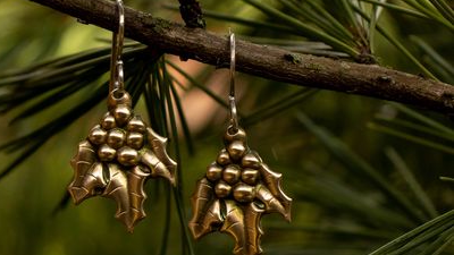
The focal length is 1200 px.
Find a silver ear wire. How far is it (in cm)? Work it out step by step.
Position in the image: (232, 88)
Edges: (232, 32), (233, 132)
Size in the image = sqrt((233 - 232)^2 + (132 - 32)^2) = 100 px
Real size ≈ 1.6 cm
Depth = focal length * real size / size in the image = 1200 * 1.6 / 100 = 19.2 cm
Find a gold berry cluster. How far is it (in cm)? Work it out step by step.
Position in the image: (119, 134)
Edges: (120, 166), (124, 92)
Size in the image = sqrt((124 - 120)^2 + (166 - 92)^2) = 74 px
Real size ≈ 1.1 cm
Depth = focal length * real size / size in the image = 1200 * 1.1 / 74 = 17.8 cm
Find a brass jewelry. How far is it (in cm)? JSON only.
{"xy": [120, 149], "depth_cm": 18.4}
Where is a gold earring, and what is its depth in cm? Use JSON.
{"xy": [236, 187], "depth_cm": 18.6}
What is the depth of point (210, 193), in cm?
18.6
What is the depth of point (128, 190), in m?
0.183
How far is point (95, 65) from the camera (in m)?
0.214
